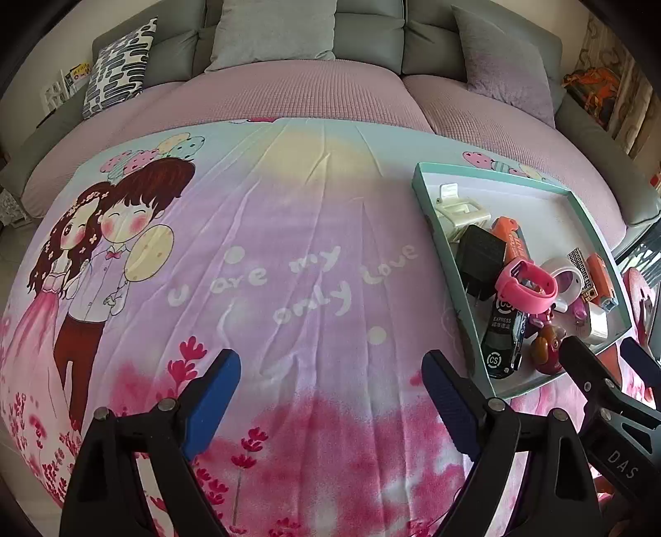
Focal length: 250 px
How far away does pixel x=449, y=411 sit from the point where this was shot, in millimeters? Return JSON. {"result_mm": 80}
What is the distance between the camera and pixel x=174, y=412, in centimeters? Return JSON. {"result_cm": 6.5}
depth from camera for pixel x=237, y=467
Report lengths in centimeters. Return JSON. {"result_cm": 12.9}
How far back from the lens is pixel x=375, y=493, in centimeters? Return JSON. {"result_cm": 12.3}
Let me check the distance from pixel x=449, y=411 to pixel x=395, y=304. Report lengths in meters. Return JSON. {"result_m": 0.115}
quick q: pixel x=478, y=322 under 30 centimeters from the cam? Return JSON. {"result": true}
